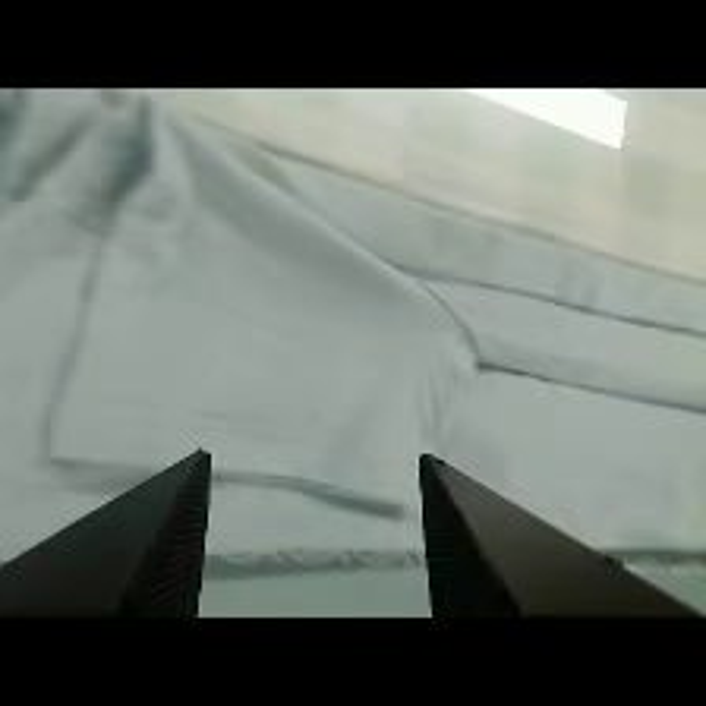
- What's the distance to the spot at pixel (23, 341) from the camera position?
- 11.7 in.
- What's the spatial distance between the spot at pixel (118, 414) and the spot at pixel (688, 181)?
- 15.0 in.
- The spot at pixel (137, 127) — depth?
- 12.9 in.
